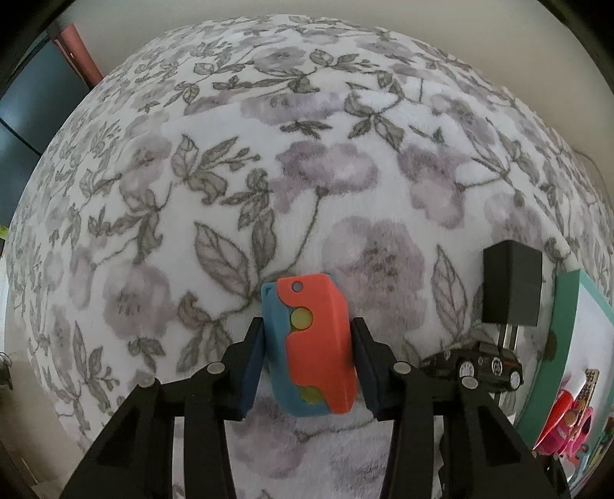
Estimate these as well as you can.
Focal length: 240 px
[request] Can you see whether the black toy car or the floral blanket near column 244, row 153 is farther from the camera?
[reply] the floral blanket
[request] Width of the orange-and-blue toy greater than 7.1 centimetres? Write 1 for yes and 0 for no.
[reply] 0
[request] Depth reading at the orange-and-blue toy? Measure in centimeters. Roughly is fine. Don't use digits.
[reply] ten centimetres
